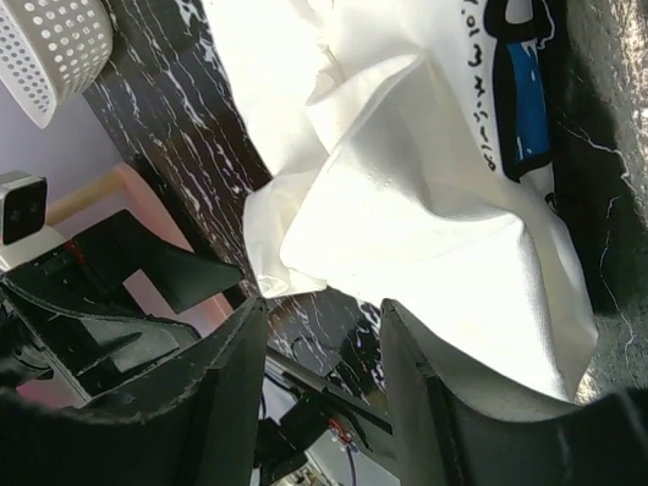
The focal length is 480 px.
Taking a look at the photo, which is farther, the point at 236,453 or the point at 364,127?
the point at 364,127

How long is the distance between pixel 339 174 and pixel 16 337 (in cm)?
30.6

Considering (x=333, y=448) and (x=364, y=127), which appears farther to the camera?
(x=333, y=448)

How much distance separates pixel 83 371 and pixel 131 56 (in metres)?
0.346

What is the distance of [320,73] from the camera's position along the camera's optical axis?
0.263m

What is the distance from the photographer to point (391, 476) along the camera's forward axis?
2.321 feet

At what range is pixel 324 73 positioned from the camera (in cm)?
26.2

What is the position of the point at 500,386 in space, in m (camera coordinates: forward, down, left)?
(0.078, 0.024, -0.029)

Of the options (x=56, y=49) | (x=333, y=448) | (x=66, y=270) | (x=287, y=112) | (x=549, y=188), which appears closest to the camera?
(x=549, y=188)

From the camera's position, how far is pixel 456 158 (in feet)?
0.617

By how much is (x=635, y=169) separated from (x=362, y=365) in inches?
15.27

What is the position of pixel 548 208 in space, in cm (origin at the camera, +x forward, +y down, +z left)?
(19.1, -1.4, -9.0)

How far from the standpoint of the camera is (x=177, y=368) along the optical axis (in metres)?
0.090

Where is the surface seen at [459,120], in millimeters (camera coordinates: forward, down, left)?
(183, -47, -52)

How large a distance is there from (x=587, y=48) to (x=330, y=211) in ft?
0.361

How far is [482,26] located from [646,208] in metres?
0.096

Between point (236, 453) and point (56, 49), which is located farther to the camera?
point (56, 49)

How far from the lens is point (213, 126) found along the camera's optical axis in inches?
17.60

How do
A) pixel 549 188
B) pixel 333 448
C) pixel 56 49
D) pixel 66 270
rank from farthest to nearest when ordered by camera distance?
pixel 333 448
pixel 56 49
pixel 66 270
pixel 549 188

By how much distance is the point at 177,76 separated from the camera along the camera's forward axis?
44.0 cm

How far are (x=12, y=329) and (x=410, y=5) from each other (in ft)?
1.148

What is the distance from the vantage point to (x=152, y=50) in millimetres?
449

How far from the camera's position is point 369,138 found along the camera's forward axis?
6.86 inches
